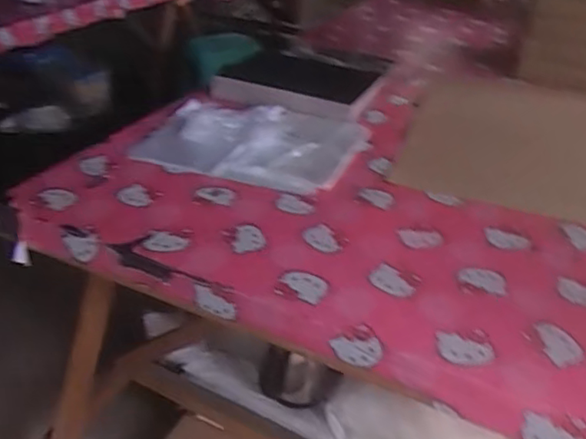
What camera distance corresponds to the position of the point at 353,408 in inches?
60.44

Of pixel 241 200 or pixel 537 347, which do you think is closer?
pixel 537 347

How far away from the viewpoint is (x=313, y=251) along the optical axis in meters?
1.102

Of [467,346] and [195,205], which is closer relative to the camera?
[467,346]

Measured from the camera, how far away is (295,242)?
1.108m

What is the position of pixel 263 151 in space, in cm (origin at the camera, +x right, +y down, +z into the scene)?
(-6.8, -15.4, 139.3)

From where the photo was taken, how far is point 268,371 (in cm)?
162.0

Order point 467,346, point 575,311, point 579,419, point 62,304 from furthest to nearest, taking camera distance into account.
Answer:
point 62,304, point 575,311, point 467,346, point 579,419

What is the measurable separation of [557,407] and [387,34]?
78.74 inches

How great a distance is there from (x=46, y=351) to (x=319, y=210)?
1236 millimetres

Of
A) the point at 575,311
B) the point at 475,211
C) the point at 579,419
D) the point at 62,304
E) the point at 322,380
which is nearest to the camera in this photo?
the point at 579,419

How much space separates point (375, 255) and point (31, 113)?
2145 millimetres

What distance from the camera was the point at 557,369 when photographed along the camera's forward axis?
2.820 feet

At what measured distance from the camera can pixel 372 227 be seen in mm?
1188

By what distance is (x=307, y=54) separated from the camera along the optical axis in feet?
6.293

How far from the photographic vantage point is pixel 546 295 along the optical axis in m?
1.012

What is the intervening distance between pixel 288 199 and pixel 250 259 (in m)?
0.186

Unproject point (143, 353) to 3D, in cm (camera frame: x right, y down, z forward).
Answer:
(-41.5, 37.1, 170.0)

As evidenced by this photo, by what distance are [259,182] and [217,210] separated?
13.8 cm

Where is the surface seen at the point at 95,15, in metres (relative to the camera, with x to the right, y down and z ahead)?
(-0.858, -0.886, 2.670)

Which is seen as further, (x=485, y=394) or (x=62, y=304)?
(x=62, y=304)

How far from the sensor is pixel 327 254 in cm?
109.0

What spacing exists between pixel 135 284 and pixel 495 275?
2.033 feet
